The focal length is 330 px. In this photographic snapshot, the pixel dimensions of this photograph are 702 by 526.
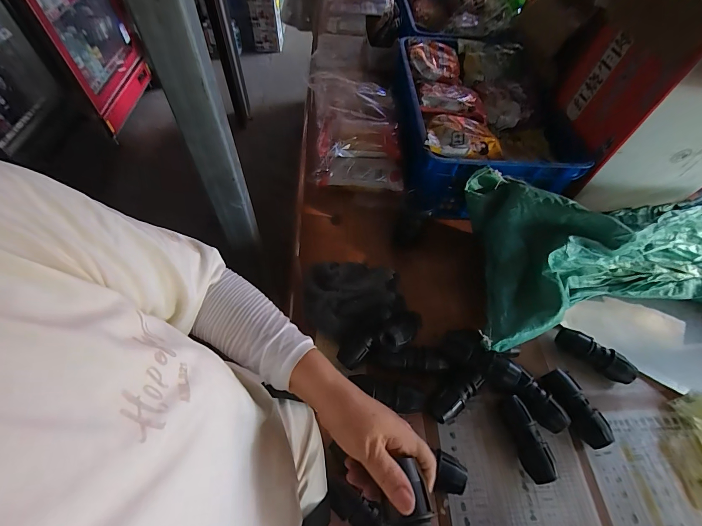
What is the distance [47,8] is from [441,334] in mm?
2329

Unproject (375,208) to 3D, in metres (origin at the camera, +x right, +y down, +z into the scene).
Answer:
(0.060, -0.134, 0.800)

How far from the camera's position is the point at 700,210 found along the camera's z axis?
0.637m

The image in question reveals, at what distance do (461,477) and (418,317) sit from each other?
248 millimetres

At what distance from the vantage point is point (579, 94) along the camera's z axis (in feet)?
2.296

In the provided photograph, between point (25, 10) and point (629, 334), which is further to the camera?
point (25, 10)

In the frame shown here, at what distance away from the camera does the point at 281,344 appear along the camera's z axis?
1.111ft

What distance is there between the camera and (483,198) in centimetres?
66.0

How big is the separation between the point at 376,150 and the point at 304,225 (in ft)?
0.796

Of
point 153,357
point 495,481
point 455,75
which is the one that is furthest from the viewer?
point 455,75

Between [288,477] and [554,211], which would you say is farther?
[554,211]

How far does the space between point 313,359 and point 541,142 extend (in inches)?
28.73

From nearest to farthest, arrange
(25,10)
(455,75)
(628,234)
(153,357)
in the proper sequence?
(153,357) < (628,234) < (455,75) < (25,10)

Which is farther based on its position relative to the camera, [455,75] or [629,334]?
[455,75]

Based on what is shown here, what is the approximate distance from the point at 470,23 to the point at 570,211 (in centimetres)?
70.1

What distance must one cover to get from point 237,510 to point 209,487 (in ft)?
0.128

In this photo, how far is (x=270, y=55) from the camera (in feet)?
6.970

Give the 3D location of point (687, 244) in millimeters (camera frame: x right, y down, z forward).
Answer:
(640, -36, 624)

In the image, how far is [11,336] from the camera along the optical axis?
0.514ft

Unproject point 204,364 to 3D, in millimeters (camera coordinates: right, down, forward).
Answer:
(-118, 82, 264)

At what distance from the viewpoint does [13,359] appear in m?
0.154

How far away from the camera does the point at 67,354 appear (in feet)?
0.564

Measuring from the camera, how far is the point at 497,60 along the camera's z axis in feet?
2.822
